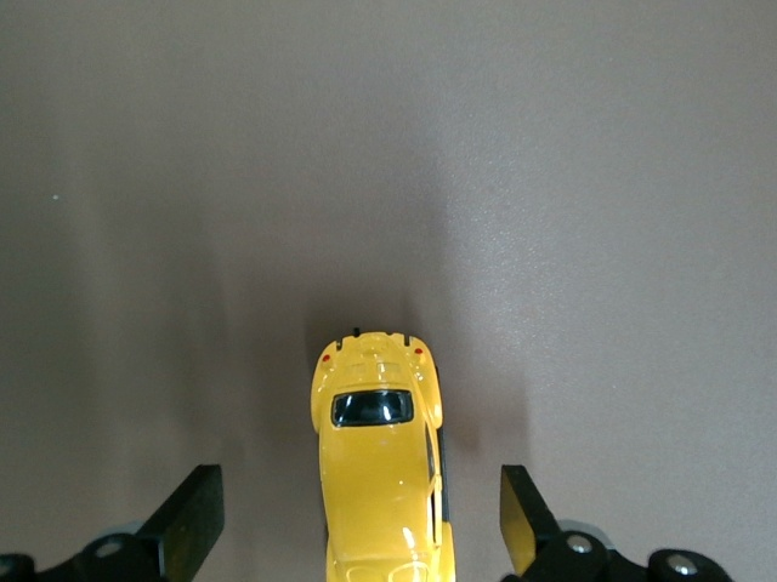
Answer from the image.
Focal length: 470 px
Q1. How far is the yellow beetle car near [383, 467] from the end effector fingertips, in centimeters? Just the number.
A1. 1.6

